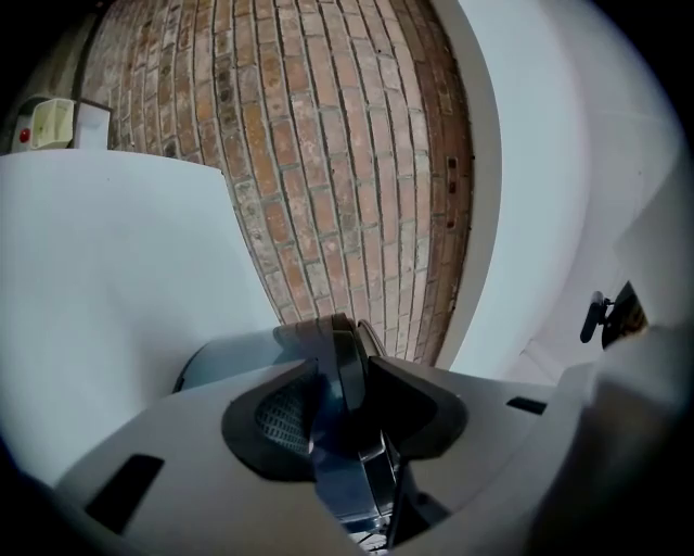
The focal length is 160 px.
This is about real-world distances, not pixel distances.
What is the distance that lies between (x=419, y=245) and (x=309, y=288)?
360 millimetres

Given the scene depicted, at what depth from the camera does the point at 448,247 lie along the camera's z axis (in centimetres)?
50.7

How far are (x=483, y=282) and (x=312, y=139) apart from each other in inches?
24.99

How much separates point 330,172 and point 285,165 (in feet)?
0.338

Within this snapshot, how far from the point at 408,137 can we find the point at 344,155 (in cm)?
18.4

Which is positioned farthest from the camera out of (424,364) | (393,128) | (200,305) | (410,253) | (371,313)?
(424,364)

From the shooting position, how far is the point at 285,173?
327mm

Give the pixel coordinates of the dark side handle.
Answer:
[347,368]

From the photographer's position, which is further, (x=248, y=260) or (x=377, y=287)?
(x=377, y=287)

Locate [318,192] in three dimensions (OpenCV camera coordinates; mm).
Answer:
(-58, -199, 362)

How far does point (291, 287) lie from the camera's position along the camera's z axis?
45.7cm

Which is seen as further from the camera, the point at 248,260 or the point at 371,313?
the point at 371,313

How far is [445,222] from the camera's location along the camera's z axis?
1.515 ft

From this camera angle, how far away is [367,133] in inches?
12.46

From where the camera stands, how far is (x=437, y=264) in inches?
20.86

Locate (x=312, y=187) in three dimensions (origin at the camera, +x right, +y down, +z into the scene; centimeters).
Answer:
(-7.0, -21.0, 35.4)

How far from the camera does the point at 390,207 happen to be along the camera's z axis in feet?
1.355

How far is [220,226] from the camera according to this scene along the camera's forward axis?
276 mm
